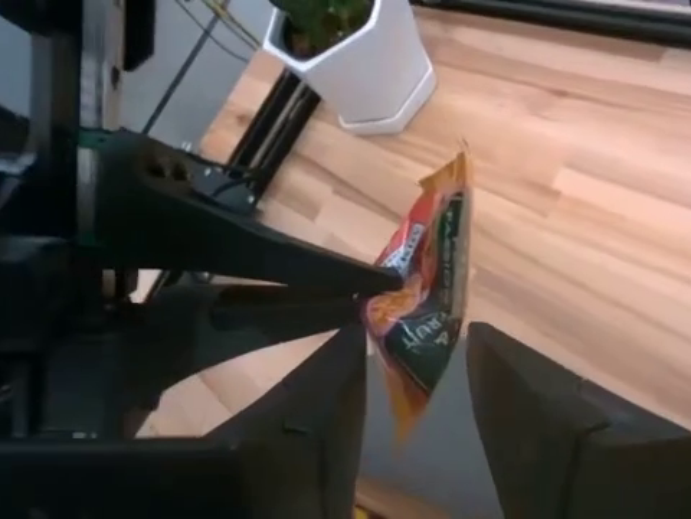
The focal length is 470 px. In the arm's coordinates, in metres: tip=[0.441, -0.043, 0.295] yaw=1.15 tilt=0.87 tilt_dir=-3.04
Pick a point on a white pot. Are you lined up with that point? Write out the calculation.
White pot: pixel (369, 77)
Where the gripper would land if it went straight down: (442, 349)
Error right in the picture ≈ -0.141 m
Error up in the picture ≈ 0.304 m
Picture right, in the arm's axes = (cos(yaw), sin(yaw)) = (cos(1.15), sin(1.15)) = (0.408, 0.913)
Picture up, in the arm's axes = (-sin(yaw), cos(yaw)) = (-0.913, 0.408)
Move = error right × picture right + error up × picture up = -0.141 × (0.408, 0.913) + 0.304 × (-0.913, 0.408) = (-0.335, -0.005) m
New position = tip + move = (0.441, -0.043) + (-0.335, -0.005) = (0.106, -0.048) m
Length of the move = √((-0.335)² + (-0.005)²) = 0.335 m
Lined up (within 0.02 m)? 0.335 ≥ 0.02, so no
